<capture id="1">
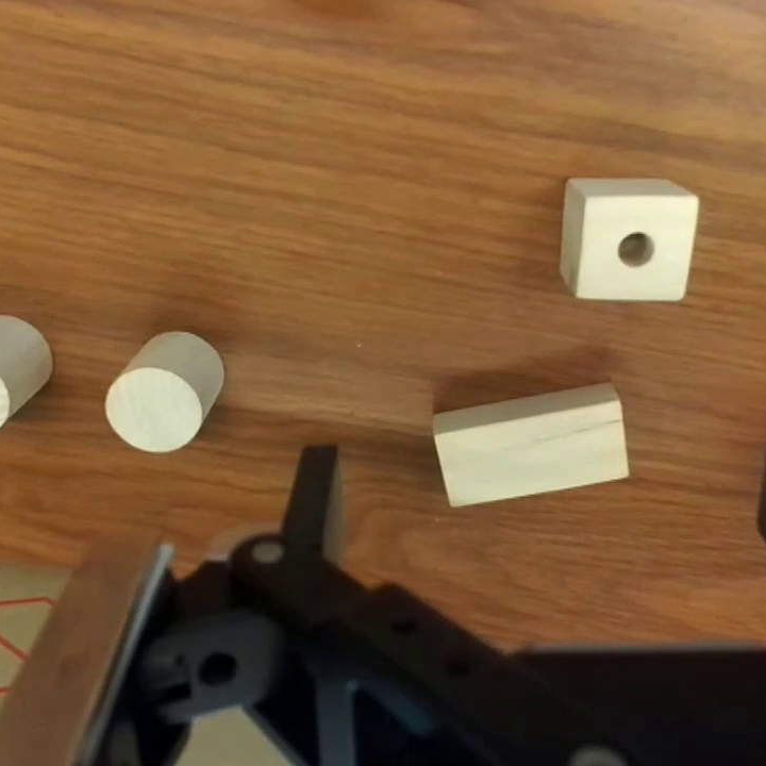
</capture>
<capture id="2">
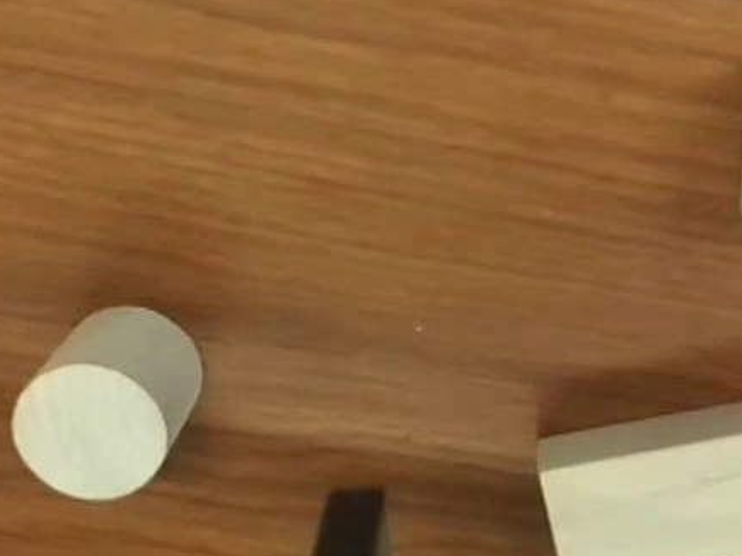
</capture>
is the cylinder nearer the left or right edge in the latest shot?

left

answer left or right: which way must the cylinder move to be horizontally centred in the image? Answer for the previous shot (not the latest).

right

